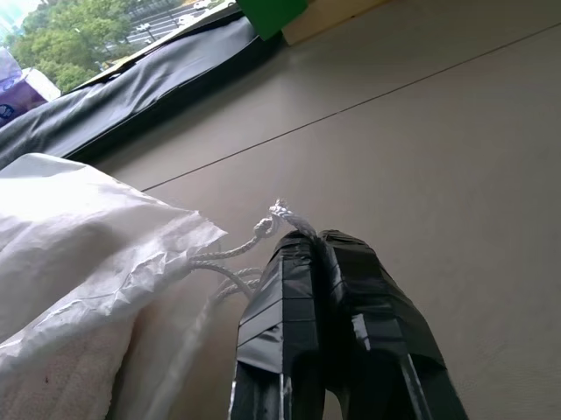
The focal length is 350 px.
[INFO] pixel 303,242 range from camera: 87 mm
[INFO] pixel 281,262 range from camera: 77 mm
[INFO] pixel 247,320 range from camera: 65 mm
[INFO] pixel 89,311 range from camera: 106 mm
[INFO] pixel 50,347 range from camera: 104 mm
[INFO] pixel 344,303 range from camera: 62 mm
